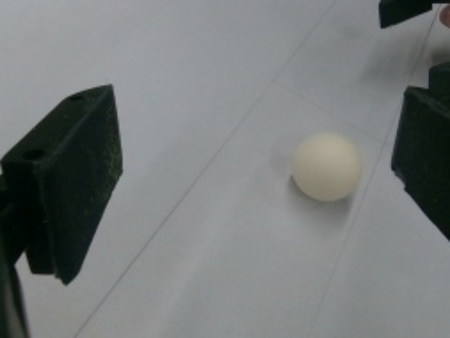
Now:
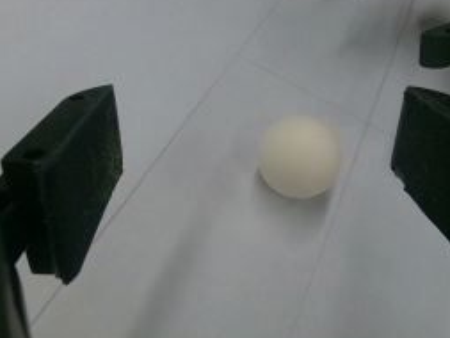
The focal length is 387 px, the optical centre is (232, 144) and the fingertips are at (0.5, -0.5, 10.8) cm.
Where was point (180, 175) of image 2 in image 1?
[225, 180]
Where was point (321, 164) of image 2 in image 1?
[345, 171]
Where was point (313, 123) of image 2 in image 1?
[338, 138]
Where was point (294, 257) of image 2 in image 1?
[320, 249]
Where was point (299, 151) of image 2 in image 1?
[327, 159]
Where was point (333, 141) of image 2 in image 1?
[355, 153]
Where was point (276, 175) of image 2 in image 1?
[306, 179]
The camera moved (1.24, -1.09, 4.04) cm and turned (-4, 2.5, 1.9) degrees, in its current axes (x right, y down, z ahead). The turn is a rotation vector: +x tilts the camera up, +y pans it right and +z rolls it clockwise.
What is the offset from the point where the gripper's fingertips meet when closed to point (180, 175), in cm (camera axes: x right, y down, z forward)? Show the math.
In image 1: (225, 180)
Lens distortion: small
Without the rotation = (225, 180) rotated by (4, -2.5, -1.9) degrees = (209, 153)
Disparity in x = 209 - 180 = 29 px
Pixels from centre = 209 - 232 = -23 px
Depth = (focal length * move right - pixels from centre * move ahead) / disparity = (387 * 1.24 - (-23) * 4.04) / 29 = (479.88 - (-92.92)) / 29 = 572.8 / 29 = 19.8 cm
Right of the camera = (x - centre x) * depth / focal length = (180 - 232) * 19.8 / 387 = -2.7 cm
Down from the camera = (y - centre y) * depth / focal length = (175 - 144) * 19.8 / 387 = 1.6 cm
From the fingertips = (right, down, depth) - fingertips = (-2.7, 1.6, 19.8) - (0.5, -0.5, 10.8) = (-3.2, 2.1, 9.0) cm
Would closing now pinch that exact spot? no
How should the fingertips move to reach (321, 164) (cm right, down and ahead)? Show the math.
In image 1: (345, 171)
Lens distortion: small
Without the rotation = (345, 171) rotated by (4, -2.5, -1.9) degrees = (327, 140)
Disparity in y = 140 - 164 = -24 px
Pixels from centre = 140 - 144 = -4 px
Depth = (focal length * move down - pixels from centre * move ahead) / disparity = (387 * (-1.09) - (-4) * 4.04) / (-24) = (-421.83 - (-16.16)) / (-24) = -405.67 / (-24) = 16.9 cm
Right of the camera = (x - centre x) * depth / focal length = (321 - 232) * 16.9 / 387 = 3.9 cm
Down from the camera = (y - centre y) * depth / focal length = (164 - 144) * 16.9 / 387 = 0.9 cm
From the fingertips = (right, down, depth) - fingertips = (3.9, 0.9, 16.9) - (0.5, -0.5, 10.8) = (3.4, 1.4, 6.1) cm
Would closing now pinch that exact spot? no
